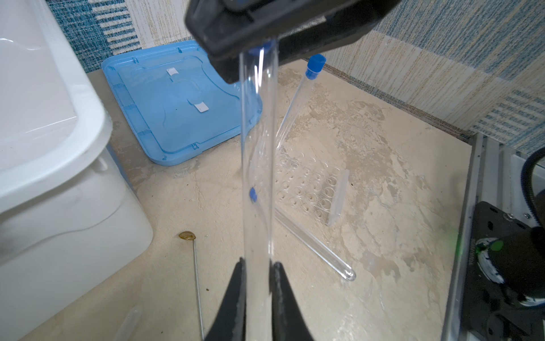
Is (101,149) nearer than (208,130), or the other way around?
(101,149)

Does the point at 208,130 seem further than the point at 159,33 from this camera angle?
No

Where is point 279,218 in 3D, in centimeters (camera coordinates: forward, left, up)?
(26.3, -2.4, -6.9)

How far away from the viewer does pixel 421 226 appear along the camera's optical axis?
27.9cm

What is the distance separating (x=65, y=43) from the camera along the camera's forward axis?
145 mm

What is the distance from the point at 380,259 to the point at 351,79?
464mm

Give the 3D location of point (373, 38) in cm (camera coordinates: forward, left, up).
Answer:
(46.4, -27.3, 28.5)

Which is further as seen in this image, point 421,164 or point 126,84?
point 126,84

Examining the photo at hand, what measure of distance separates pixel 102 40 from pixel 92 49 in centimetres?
3.0

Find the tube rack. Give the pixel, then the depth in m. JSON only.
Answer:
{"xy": [312, 182], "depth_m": 0.302}

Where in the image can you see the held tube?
(257,148)

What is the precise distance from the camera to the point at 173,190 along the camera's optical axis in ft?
0.894

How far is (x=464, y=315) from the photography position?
0.718 ft

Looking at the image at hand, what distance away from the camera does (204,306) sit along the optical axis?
0.658 feet

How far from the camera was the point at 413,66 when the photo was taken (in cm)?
43.9

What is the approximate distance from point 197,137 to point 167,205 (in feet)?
0.385

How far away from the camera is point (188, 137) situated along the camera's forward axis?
32.6 centimetres

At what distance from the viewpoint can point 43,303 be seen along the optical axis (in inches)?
6.28

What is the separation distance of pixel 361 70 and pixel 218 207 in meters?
0.511
